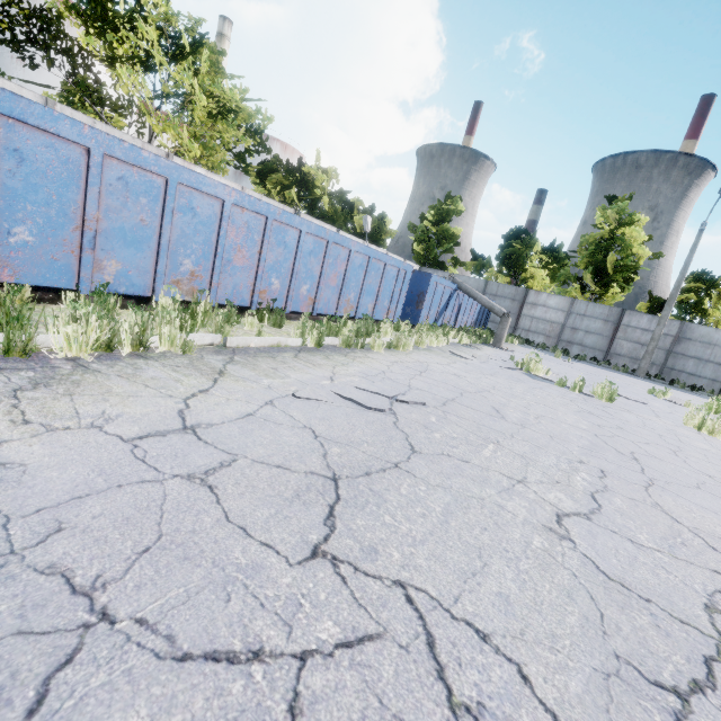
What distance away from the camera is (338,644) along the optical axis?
133cm

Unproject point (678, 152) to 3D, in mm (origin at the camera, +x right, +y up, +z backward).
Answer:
(67425, 44035, -76375)

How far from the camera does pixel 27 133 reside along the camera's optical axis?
405cm

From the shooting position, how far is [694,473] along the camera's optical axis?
183 inches

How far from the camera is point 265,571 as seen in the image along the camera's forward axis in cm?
157

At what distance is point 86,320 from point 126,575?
293cm

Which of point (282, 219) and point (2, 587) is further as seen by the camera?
point (282, 219)

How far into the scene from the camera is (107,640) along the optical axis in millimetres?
1161

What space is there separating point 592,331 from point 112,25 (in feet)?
91.4

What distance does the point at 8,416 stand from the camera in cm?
219

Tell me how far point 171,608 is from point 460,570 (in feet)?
4.40

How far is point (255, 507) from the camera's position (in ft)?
6.40

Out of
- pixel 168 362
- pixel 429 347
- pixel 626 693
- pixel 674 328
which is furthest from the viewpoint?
pixel 674 328

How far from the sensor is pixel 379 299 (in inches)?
456

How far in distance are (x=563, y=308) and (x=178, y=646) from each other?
2759 centimetres

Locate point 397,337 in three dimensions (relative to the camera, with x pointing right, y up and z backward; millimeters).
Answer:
(844, 533, -8312)

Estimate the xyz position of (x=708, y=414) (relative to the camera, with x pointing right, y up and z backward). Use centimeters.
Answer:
(748, -115, -776)

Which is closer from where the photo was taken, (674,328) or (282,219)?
(282,219)

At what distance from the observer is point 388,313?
12.4m

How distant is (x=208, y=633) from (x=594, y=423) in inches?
260

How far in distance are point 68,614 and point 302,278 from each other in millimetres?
7757

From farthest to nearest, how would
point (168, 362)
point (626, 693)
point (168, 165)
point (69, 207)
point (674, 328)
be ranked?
1. point (674, 328)
2. point (168, 165)
3. point (69, 207)
4. point (168, 362)
5. point (626, 693)
